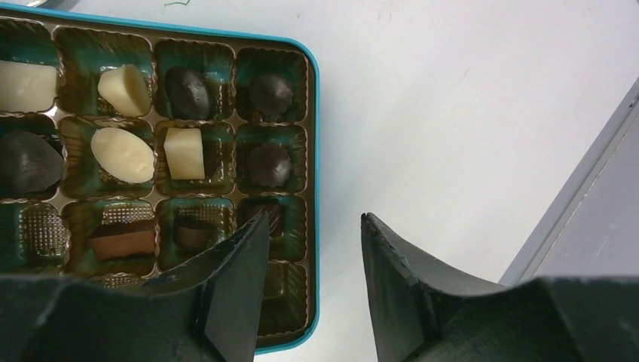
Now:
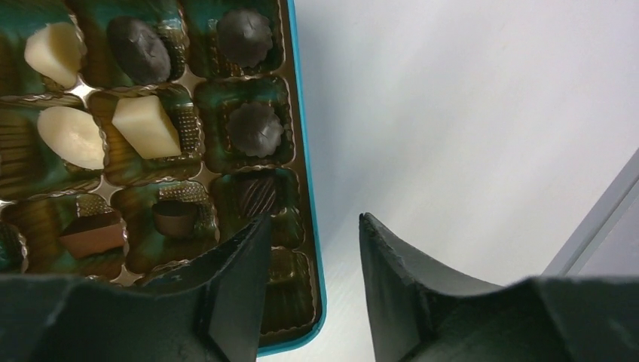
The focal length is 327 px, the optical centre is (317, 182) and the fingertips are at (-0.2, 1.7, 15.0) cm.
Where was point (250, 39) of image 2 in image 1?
[275, 96]
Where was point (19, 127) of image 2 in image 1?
[77, 140]
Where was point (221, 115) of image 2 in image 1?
[240, 151]
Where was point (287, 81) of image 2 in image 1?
[306, 130]
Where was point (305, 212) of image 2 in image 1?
[309, 231]
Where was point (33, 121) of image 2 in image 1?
[87, 137]
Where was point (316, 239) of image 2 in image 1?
[317, 254]
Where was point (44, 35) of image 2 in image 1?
[120, 72]
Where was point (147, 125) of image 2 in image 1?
[189, 151]
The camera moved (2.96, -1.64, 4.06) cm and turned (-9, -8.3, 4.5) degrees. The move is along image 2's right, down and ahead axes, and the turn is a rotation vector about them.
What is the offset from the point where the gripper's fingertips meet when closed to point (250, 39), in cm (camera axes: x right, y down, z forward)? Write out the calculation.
Match in image 1: (275, 96)
Lens distortion: small
Without the rotation = (275, 96) rotated by (9, 8.3, -4.5) degrees = (313, 41)
Shift in x = 313 - 250 = 63 px
Pixels from centre = 313 - 317 = -4 px
Depth = (focal length * move right - pixels from centre * move ahead) / shift = (327 * 2.96 - (-4) * 4.06) / 63 = (967.92 - (-16.24)) / 63 = 984.16 / 63 = 15.6 cm
Right of the camera = (x - centre x) * depth / focal length = (250 - 317) * 15.6 / 327 = -3.2 cm
Down from the camera = (y - centre y) * depth / focal length = (39 - 182) * 15.6 / 327 = -6.8 cm
Offset = (right, down, depth) - fingertips = (-3.2, -6.8, 15.6) - (-0.2, 1.7, 15.0) = (-3.0, -8.5, 0.6) cm
Between the fingers? no
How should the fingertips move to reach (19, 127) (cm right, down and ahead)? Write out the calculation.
Match in image 1: (77, 140)
Lens distortion: small
Without the rotation = (77, 140) rotated by (9, 8.3, -4.5) degrees = (134, 109)
Shift in x = 134 - 19 = 115 px
Pixels from centre = 134 - 317 = -183 px
Depth = (focal length * move right - pixels from centre * move ahead) / shift = (327 * 2.96 - (-183) * 4.06) / 115 = (967.92 - (-742.98)) / 115 = 1710.9 / 115 = 14.9 cm
Right of the camera = (x - centre x) * depth / focal length = (19 - 317) * 14.9 / 327 = -13.6 cm
Down from the camera = (y - centre y) * depth / focal length = (127 - 182) * 14.9 / 327 = -2.5 cm
Offset = (right, down, depth) - fingertips = (-13.6, -2.5, 14.9) - (-0.2, 1.7, 15.0) = (-13.4, -4.2, -0.1) cm
Between the fingers? no
